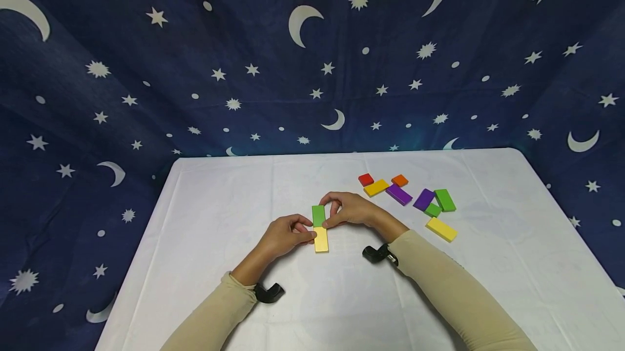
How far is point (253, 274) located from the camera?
41.3 cm

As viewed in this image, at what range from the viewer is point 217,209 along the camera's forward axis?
1.898 feet

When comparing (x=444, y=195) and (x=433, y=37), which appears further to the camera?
(x=444, y=195)

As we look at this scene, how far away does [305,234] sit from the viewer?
48.7 cm

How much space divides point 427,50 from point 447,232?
42.9 cm

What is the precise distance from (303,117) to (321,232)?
1.009ft

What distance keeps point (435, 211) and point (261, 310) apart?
0.452 metres

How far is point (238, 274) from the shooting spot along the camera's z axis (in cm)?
41.0

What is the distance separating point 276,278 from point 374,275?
0.207 m

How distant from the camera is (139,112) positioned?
1.744ft

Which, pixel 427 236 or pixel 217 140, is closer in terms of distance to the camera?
pixel 427 236

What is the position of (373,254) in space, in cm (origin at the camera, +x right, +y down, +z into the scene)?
(13.0, 18.0, 47.1)

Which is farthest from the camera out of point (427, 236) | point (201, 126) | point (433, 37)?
point (201, 126)

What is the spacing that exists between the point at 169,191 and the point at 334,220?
0.457 m

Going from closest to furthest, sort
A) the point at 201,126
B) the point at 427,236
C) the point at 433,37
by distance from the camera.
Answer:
1. the point at 433,37
2. the point at 427,236
3. the point at 201,126

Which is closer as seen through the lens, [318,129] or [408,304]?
[408,304]

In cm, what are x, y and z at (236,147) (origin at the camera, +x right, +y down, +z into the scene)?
(-21.2, -9.1, 65.3)

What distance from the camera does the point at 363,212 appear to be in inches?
18.24

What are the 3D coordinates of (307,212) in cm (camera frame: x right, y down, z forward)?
(-0.8, 10.1, 55.6)

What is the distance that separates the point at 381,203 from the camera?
1.870 feet

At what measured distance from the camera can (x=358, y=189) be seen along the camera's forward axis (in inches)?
23.05

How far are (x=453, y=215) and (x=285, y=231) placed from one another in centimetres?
39.9

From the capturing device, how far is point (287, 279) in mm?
478
